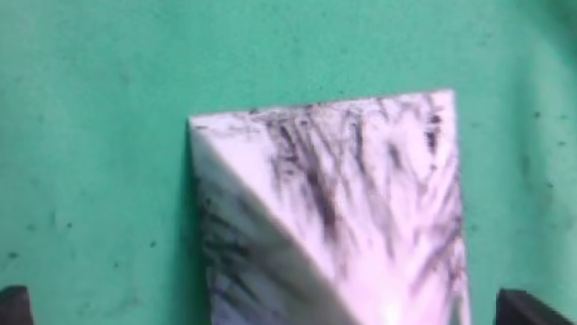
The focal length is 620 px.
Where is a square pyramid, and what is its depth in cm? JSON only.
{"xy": [332, 204], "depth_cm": 14.4}
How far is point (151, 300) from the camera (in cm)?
15.5
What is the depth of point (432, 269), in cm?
14.7
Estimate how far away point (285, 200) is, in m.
0.143
